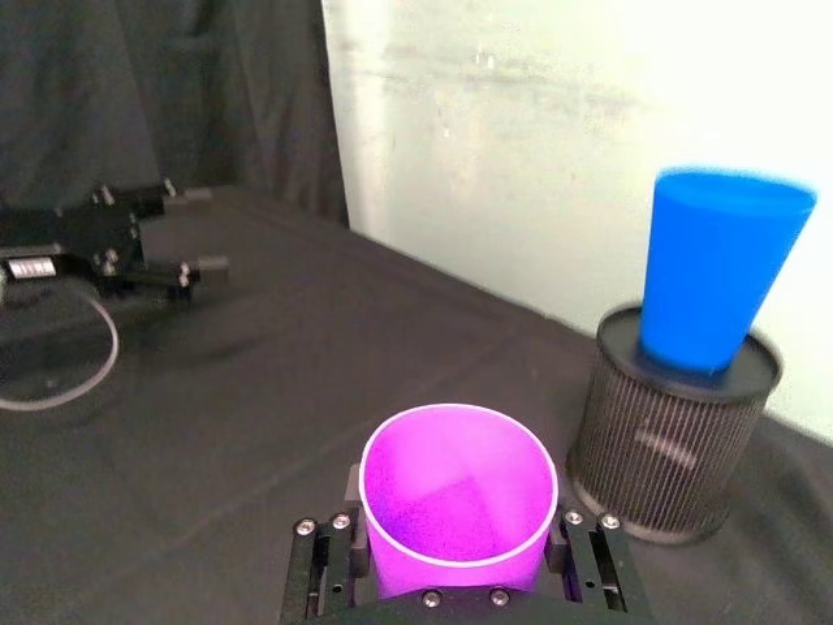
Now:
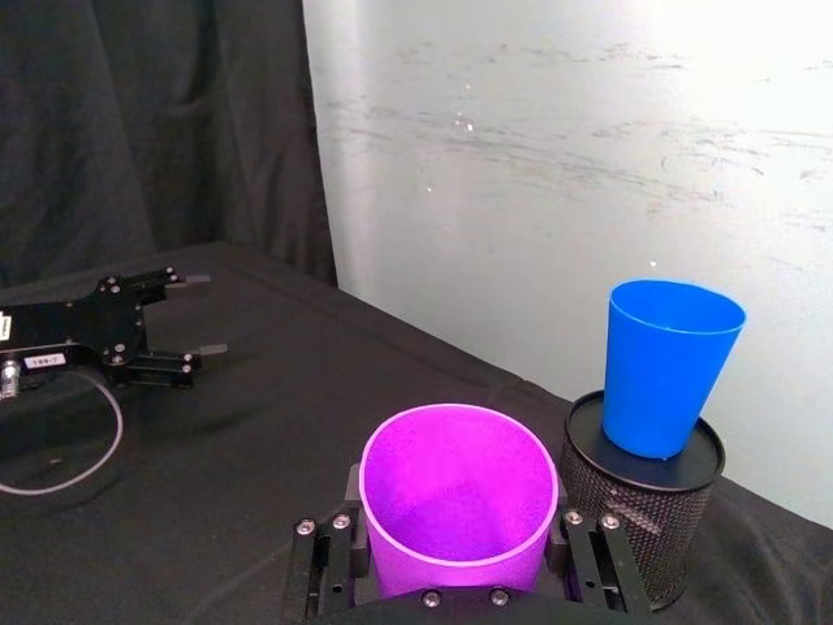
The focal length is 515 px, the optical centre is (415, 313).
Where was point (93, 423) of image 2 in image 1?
[90, 350]
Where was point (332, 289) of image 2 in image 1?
[343, 230]
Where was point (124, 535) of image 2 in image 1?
[119, 456]
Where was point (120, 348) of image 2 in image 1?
[111, 256]
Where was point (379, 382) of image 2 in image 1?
[391, 315]
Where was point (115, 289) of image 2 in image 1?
[109, 201]
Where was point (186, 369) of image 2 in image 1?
[184, 282]
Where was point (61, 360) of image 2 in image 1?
[50, 268]
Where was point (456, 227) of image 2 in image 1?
[474, 172]
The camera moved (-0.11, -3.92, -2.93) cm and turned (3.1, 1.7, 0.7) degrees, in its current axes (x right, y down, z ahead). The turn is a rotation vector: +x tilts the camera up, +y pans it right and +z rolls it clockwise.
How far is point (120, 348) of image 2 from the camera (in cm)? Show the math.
In image 1: (111, 256)
Lens distortion: small
Without the rotation = (111, 256) rotated by (-3.1, -1.7, -0.7) degrees = (91, 287)
Parallax in y = 287 − 348 = -61 px
Pixels from centre = 287 − 313 = -26 px
Depth = (focal length × move down − pixels from centre × move ahead) / parallax = (515 × (-3.92) − (-26) × (-2.93)) / (-61) = (-2018.8 − 76.18) / (-61) = -2094.98 / (-61) = 34.3 cm
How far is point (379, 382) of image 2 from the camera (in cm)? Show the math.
In image 1: (391, 315)
Lens distortion: small
Without the rotation = (391, 315) rotated by (-3.1, -1.7, -0.7) degrees = (376, 343)
Parallax in y = 343 − 382 = -39 px
Pixels from centre = 343 − 313 = 30 px
Depth = (focal length × move down − pixels from centre × move ahead) / parallax = (515 × (-3.92) − 30 × (-2.93)) / (-39) = (-2018.8 − (-87.9)) / (-39) = -1930.9 / (-39) = 49.5 cm
